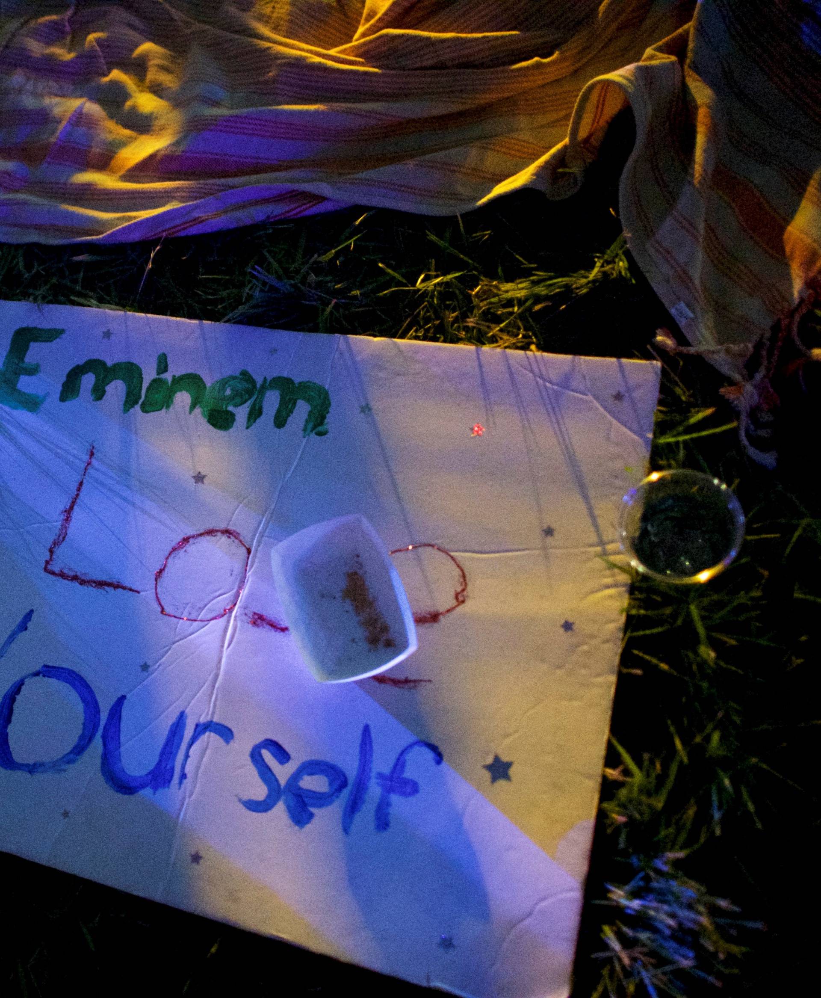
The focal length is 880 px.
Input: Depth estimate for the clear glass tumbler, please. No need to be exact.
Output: Roughly 67 cm.
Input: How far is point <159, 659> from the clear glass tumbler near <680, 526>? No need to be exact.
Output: roughly 42 cm
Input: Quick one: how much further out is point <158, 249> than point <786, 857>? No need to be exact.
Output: It's 17 cm farther away.
